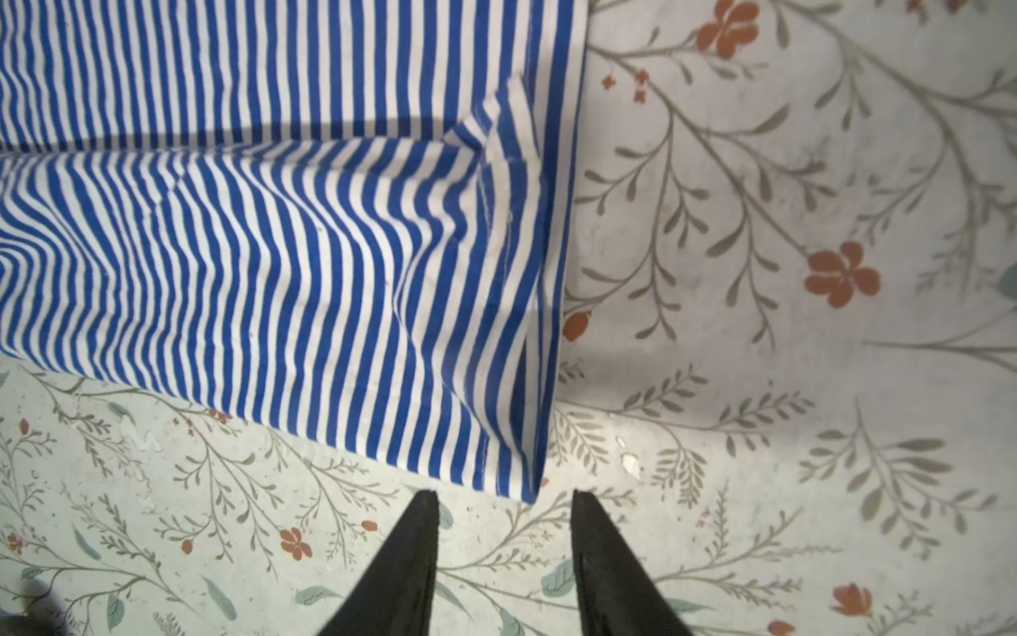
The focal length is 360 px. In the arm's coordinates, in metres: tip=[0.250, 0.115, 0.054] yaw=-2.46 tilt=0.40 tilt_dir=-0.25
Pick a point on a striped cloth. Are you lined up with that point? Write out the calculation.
Striped cloth: pixel (287, 177)
Going straight down, the gripper lands at: (531, 443)
Gap right in the image ≈ -0.096 m
Gap up in the image ≈ 0.091 m
Image right, in the arm's axes = (cos(yaw), sin(yaw)) = (cos(-2.46), sin(-2.46)) = (-0.777, -0.630)
Image up, in the arm's axes = (-sin(yaw), cos(yaw)) = (0.630, -0.777)
Move = gap right × image right + gap up × image up = -0.096 × (-0.777, -0.630) + 0.091 × (0.630, -0.777) = (0.132, -0.010) m
New position = tip + move = (0.250, 0.115) + (0.132, -0.010) = (0.382, 0.105) m
Distance to move = √(0.132² + (-0.010)²) = 0.132 m
Lined up (within 0.02 m)? 0.132 ≥ 0.02, so no
